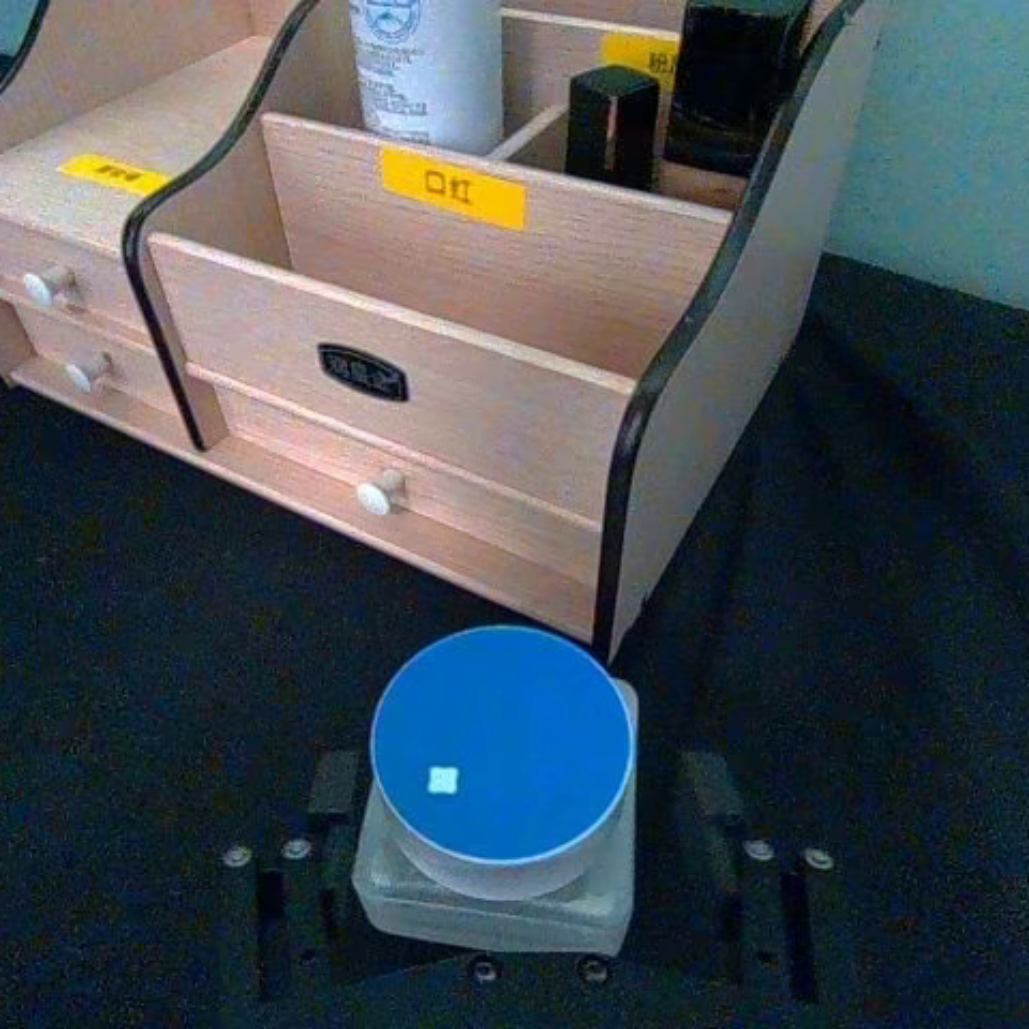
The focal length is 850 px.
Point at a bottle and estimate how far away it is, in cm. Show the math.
Position in the image: (427, 52)
Edges: (359, 77), (500, 77)
Apparent size = 500 - 359 = 141 px
Actual size ≈ 4.2 cm
Distance from the camera = focal length * actual size / apparent size = 850 * 4.2 / 141 = 25.3 cm
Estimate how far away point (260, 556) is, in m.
0.283
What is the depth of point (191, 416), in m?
0.293
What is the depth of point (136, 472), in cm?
31.3
